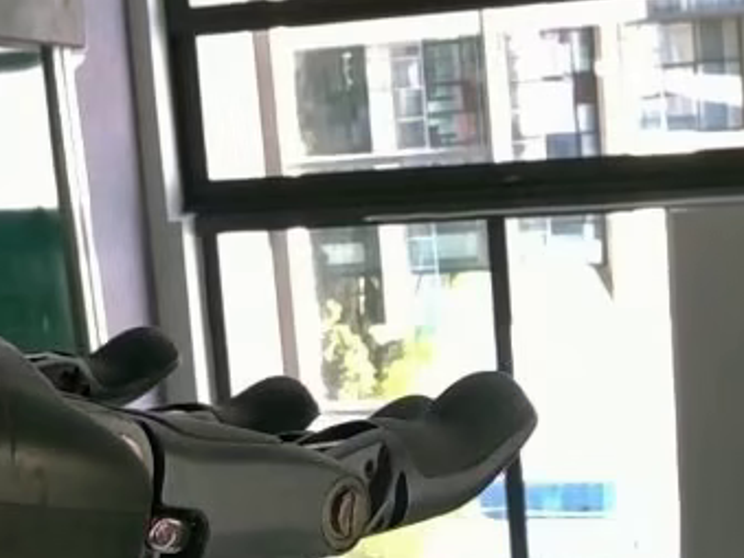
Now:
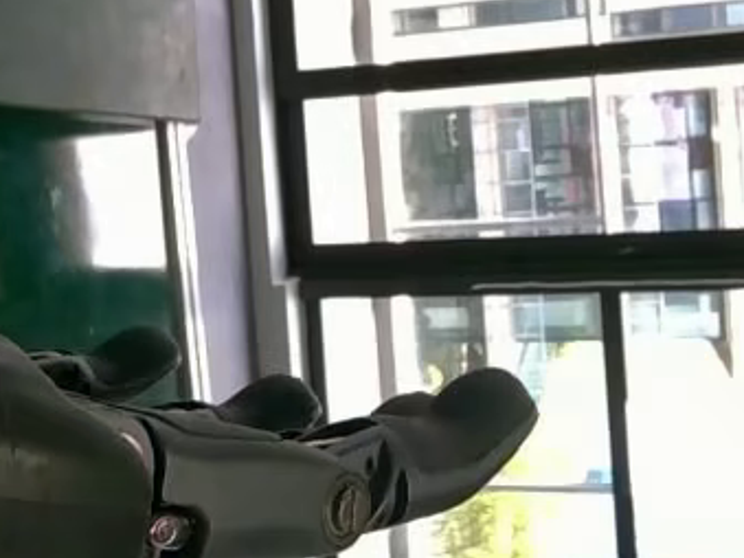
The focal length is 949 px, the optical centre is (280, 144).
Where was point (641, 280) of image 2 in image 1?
[527, 207]
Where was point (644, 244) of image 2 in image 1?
[529, 172]
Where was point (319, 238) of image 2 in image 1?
[214, 173]
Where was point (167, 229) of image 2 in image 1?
[58, 164]
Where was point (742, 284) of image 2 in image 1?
[620, 208]
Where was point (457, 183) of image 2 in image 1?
[352, 120]
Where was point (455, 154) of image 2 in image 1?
[350, 92]
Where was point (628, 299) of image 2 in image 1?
[515, 227]
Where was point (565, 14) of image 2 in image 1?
out of view
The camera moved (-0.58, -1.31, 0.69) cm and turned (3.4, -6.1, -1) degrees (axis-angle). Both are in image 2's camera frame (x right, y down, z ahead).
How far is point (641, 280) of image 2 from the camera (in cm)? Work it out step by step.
Match in image 1: (527, 207)
Lens distortion: small
Without the rotation = (527, 207) rotated by (-3.4, 6.1, 1) degrees = (639, 272)
Parallax in y = 272 - 280 = -8 px, too small to triangulate
Estimated depth ~ 193.8 cm
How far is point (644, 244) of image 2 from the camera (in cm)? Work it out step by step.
Match in image 1: (529, 172)
Lens distortion: small
Without the rotation = (529, 172) rotated by (-3.4, 6.1, 1) degrees = (641, 236)
Parallax in y = 236 - 244 = -8 px, too small to triangulate
Estimated depth ~ 194.6 cm
